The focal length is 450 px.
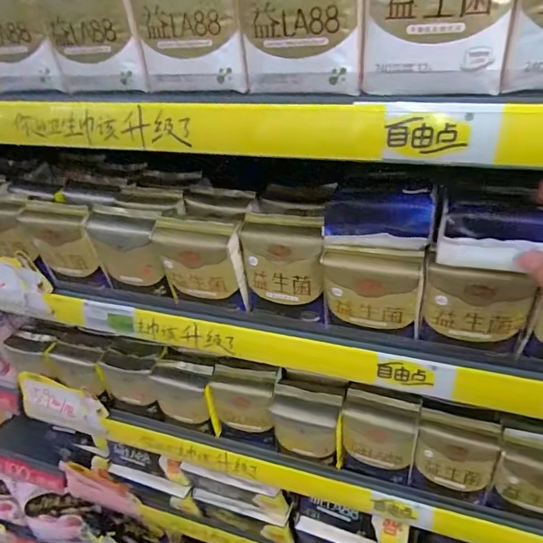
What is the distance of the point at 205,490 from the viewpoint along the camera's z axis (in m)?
0.77

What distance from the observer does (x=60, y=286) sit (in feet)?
1.93

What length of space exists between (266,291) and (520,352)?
0.25 meters

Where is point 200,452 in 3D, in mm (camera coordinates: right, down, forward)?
(-107, 273, 684)

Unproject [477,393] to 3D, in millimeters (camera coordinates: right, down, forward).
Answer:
(203, 120, 448)

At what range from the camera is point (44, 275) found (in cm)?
58.1

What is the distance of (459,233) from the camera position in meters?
0.34

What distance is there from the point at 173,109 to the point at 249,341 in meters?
0.26

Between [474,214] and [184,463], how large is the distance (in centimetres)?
58.0

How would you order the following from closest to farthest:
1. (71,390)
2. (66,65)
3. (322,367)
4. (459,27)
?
(459,27) < (66,65) < (322,367) < (71,390)

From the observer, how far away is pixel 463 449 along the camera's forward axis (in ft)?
1.74

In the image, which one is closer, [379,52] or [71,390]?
[379,52]

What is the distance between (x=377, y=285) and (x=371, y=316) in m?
0.04

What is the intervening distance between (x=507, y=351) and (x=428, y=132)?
0.774ft

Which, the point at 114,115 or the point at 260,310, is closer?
the point at 114,115

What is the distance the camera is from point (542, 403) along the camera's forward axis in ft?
1.41

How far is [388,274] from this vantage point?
0.41m

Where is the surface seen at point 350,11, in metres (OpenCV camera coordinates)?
(0.053, -0.176, 0.308)

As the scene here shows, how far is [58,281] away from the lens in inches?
23.14

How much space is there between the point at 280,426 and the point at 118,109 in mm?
429

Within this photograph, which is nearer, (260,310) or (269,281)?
(269,281)

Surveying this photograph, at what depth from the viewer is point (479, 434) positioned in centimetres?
52.7

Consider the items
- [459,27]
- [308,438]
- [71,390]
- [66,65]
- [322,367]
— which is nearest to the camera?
[459,27]
